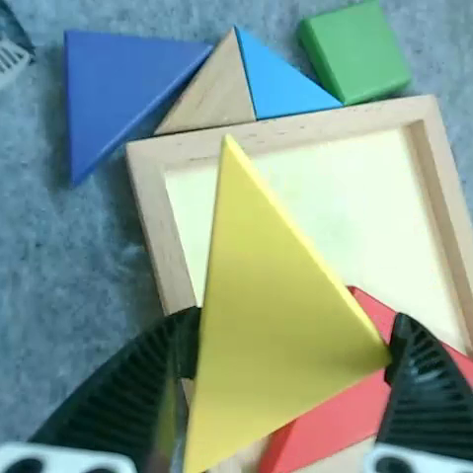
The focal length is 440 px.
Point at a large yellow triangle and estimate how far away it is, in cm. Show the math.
Pixel: (267, 315)
Opposite edges: (204, 303), (373, 324)
Apparent size = sqrt((373 - 204)**2 + (324 - 303)**2) = 170 px
Real size ~ 3.9 cm
Distance = focal length * real size / apparent size = 440 * 3.9 / 170 = 10.1 cm
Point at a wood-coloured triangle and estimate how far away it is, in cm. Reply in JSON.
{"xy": [212, 98], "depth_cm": 14.2}
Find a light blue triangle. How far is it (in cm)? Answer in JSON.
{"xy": [272, 82], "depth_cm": 15.0}
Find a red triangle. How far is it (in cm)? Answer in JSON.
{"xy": [348, 417], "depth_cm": 14.2}
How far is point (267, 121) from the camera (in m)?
0.147
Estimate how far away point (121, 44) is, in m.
0.134
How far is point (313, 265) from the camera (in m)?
0.095
